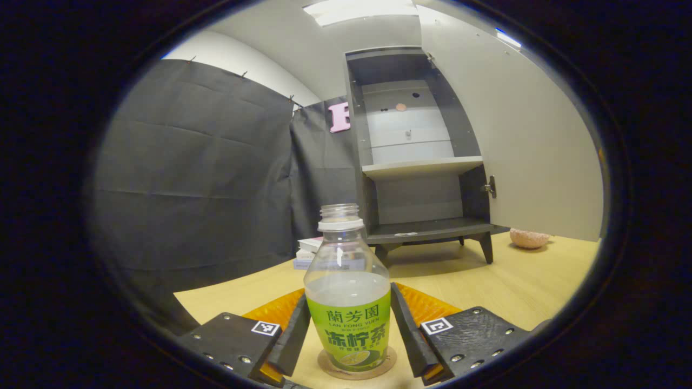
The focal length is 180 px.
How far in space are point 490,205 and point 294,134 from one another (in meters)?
1.252

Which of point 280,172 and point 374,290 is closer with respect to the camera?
point 374,290

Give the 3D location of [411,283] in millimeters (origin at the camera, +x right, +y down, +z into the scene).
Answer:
(168, 252, 375)

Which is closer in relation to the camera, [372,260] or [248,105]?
[372,260]

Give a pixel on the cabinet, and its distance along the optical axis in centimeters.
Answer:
[419,162], 42.5 centimeters

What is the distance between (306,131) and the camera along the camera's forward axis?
3.818ft

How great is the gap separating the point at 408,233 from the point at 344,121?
3.359 feet

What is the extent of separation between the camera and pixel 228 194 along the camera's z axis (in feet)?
2.636

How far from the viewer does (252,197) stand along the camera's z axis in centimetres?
94.1

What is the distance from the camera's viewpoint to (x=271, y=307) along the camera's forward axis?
0.320ft

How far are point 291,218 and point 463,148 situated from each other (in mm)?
1011

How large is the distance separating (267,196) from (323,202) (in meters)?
0.375

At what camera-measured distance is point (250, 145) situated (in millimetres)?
969

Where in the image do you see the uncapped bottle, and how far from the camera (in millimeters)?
(348, 302), 95 millimeters

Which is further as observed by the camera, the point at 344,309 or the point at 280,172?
the point at 280,172

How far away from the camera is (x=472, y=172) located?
18.34 inches

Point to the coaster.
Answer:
(330,370)

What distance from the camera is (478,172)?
42.2 centimetres

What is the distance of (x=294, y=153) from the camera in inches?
44.14

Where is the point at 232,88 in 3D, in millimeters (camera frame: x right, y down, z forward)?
(-818, -892, 794)
